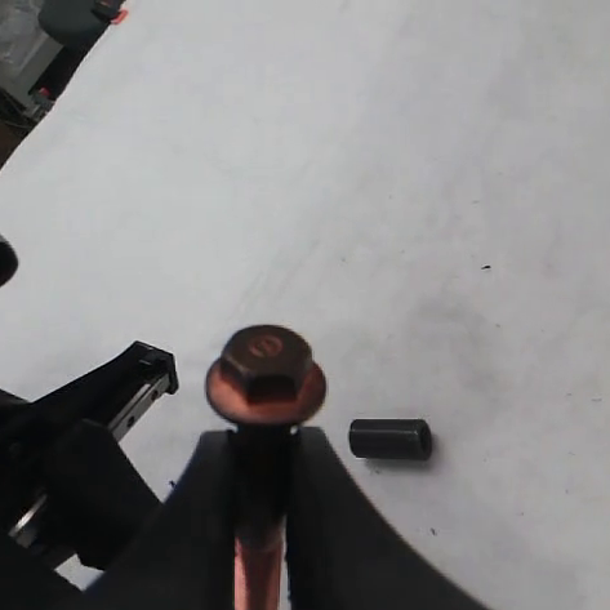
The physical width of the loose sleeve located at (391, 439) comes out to 1.7 cm.
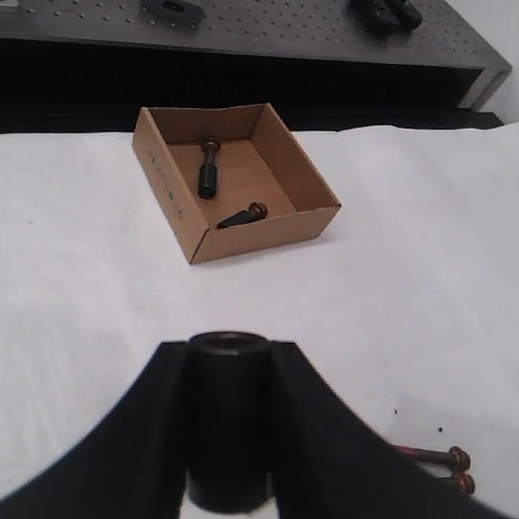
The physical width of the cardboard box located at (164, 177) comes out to 15.8 cm.
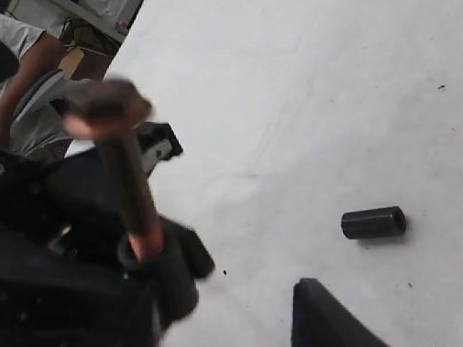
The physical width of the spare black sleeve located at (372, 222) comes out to 1.8 cm.
